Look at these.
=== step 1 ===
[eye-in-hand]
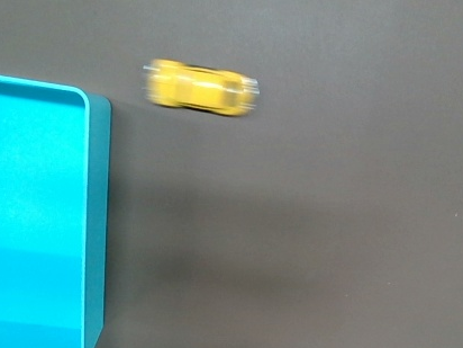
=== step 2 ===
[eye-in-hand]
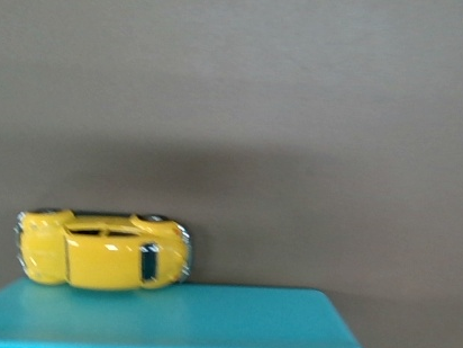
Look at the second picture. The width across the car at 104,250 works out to 4.9 cm.
